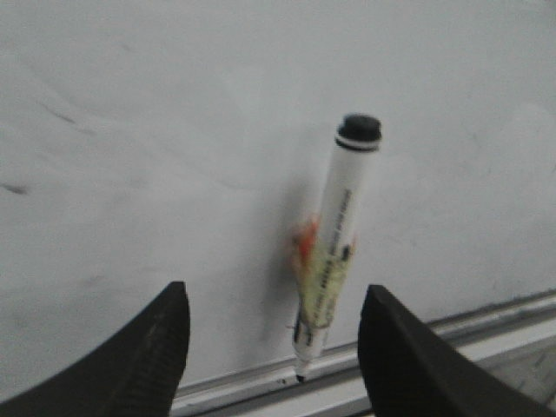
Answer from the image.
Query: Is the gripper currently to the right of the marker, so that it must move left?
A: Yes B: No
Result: B: No
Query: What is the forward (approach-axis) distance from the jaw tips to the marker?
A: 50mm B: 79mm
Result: A: 50mm
